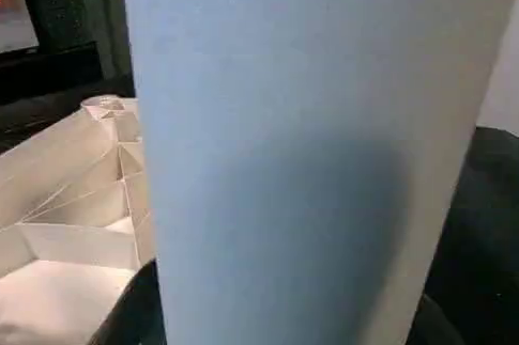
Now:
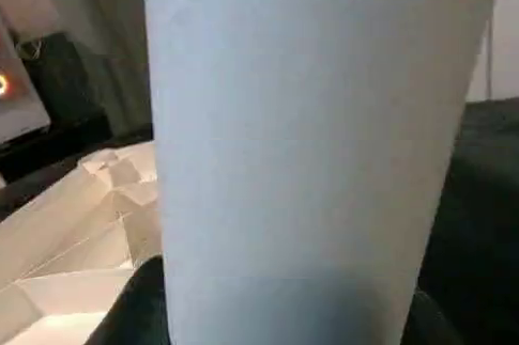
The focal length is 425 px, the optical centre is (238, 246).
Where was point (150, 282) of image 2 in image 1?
on the gripper
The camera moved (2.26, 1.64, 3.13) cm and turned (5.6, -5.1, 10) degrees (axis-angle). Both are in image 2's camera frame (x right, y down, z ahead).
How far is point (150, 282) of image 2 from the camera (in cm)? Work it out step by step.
In image 1: it moves with the camera, so can't triangulate
Depth by eye ≈ 7.8 cm
